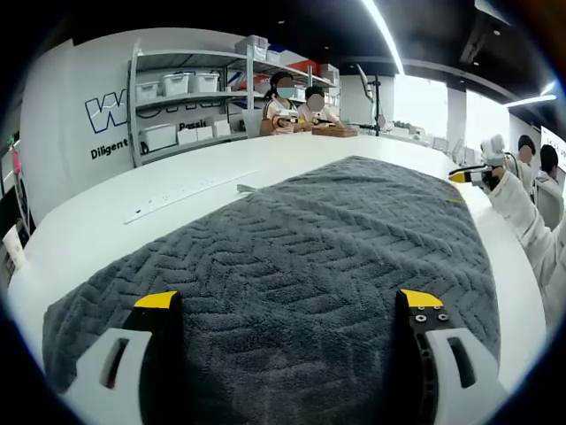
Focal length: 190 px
The depth of the grey towel at (309, 239) is 165 mm.
Looking through the camera, the surface at (287, 329) is about 90 mm away.
From where the picture was taken, the surface at (248, 144) is about 815 mm away.
The actual distance between the grey towel at (309, 239) and the surface at (151, 312) is close to 137 mm.
Depth-wise, of the surface at (155, 147) and the surface at (151, 312), the nearer is the surface at (151, 312).
Relative to the camera, the surface at (229, 258) sits at a depth of 143 mm.
